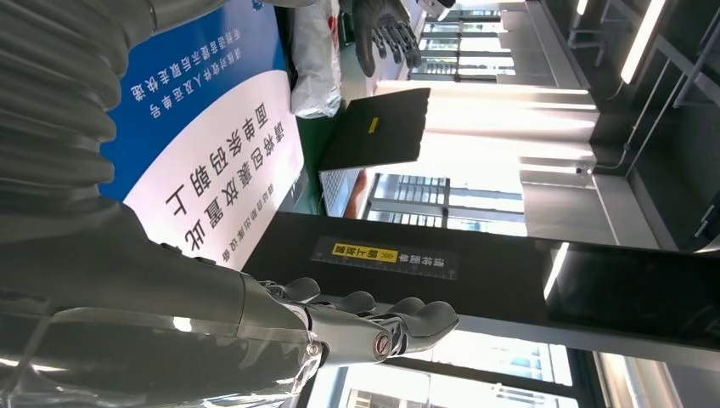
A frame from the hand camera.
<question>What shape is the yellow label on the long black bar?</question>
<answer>A narrow rectangle</answer>
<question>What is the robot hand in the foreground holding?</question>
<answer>Nothing, it looks empty</answer>
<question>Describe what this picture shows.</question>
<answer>A sideways view of a bright indoor space with large windows, showing dark robotic hands near a blue and white surface printed with Chinese text, a plastic-wrapped package and a long black bar with a yellow label.</answer>
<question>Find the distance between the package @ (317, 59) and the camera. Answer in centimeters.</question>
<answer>57.1</answer>
